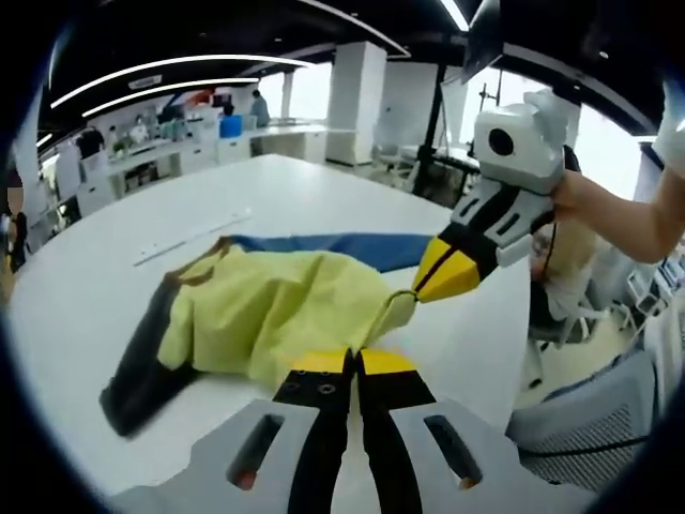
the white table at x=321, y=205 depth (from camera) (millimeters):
548
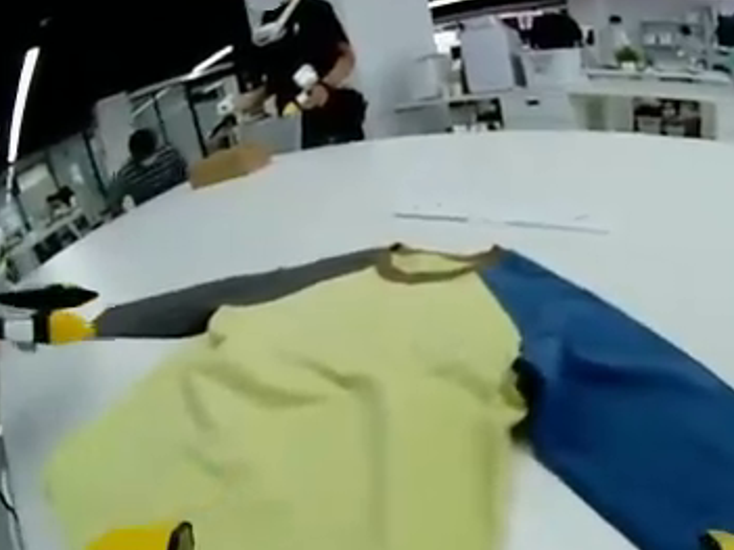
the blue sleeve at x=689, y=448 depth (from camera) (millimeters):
169
